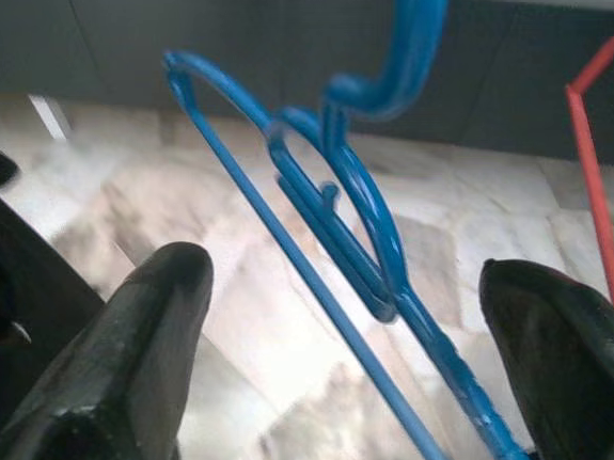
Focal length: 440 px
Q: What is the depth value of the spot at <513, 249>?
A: 1061 mm, roughly.
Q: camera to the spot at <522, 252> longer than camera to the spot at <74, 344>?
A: yep
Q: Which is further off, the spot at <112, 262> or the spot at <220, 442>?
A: The farther one is the spot at <112, 262>.
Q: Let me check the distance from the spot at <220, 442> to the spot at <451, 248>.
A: The distance is about 666 mm.
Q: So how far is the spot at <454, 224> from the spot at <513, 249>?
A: Somewhere around 150 mm.
